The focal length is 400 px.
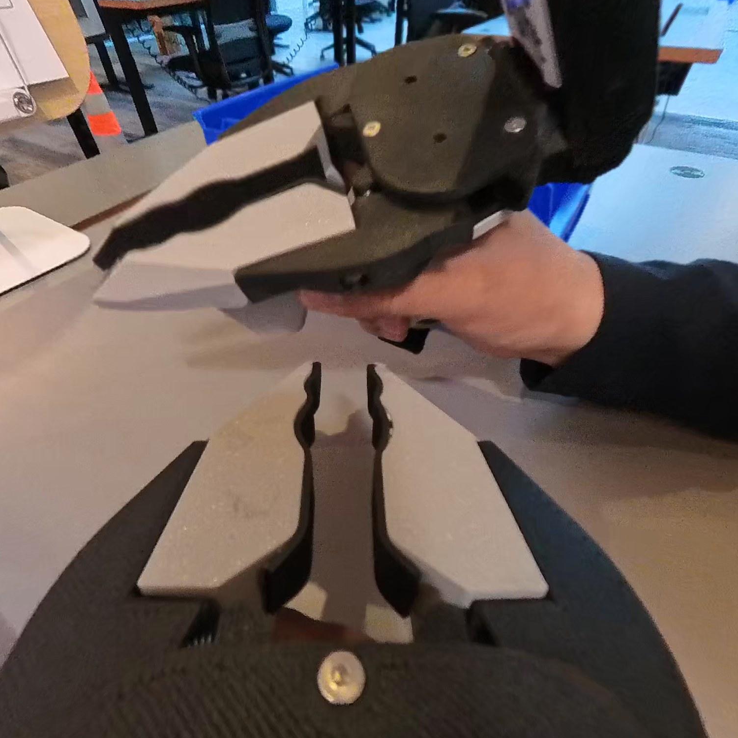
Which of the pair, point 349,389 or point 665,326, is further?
point 349,389

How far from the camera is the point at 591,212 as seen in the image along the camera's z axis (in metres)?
0.44

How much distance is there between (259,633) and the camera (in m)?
0.05

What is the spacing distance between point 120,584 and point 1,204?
1.900 feet

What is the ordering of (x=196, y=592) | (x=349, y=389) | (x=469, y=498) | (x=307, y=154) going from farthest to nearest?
1. (x=349, y=389)
2. (x=307, y=154)
3. (x=469, y=498)
4. (x=196, y=592)

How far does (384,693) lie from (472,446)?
57 mm

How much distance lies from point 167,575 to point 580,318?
0.600ft

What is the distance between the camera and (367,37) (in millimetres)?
5120

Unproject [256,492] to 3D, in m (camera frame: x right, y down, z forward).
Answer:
(-0.023, 0.026, 0.077)

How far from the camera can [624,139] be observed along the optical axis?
0.436 feet

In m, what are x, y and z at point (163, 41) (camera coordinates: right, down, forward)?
(-2.203, -3.436, 4.401)

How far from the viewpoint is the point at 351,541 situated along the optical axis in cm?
18.7

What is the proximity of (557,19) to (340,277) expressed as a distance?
0.08m

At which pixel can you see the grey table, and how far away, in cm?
(27, 440), 22.0 cm

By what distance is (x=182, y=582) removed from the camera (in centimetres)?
6.0

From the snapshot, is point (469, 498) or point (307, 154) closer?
point (469, 498)

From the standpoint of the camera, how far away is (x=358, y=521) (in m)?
0.19

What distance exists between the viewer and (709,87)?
3888mm
